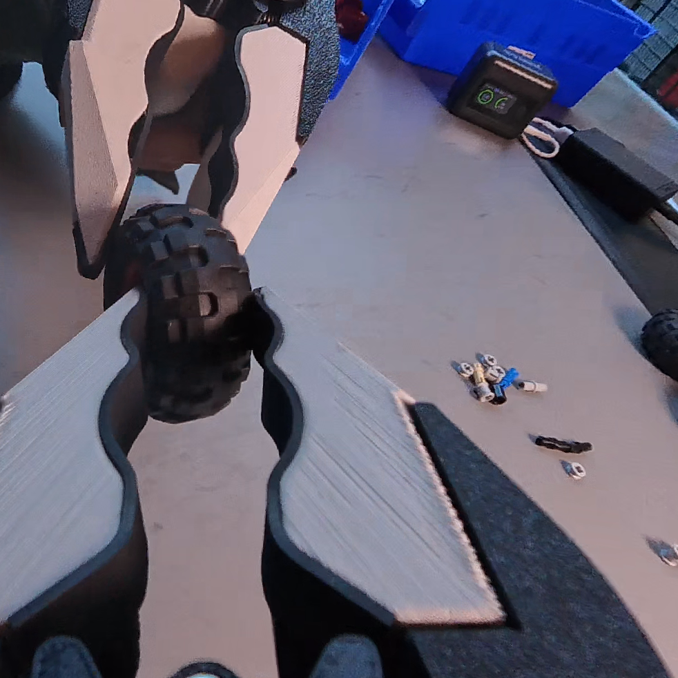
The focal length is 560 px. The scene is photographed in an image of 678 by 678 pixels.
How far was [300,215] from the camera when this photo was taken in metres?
0.347

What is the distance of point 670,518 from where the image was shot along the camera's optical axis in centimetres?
32.2

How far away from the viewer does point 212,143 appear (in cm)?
20.4

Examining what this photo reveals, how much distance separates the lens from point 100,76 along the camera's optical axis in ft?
0.468

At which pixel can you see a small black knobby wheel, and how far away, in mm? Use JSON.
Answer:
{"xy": [196, 333], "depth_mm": 117}

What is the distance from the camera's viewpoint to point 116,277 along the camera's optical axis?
13.2 cm

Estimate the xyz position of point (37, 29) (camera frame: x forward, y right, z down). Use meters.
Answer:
(0.223, -0.135, -0.138)

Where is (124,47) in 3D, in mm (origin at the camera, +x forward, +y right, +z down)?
(150, -63, -84)

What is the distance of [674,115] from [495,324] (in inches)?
206.69

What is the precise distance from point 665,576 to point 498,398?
102 mm

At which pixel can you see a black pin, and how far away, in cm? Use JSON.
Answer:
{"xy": [562, 442], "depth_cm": 31.3}

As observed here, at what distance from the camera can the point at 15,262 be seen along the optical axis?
0.216 meters

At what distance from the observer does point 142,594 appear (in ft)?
0.247

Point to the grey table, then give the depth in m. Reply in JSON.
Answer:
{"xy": [372, 233], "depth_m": 0.371}

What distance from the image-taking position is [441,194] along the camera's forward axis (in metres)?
0.455
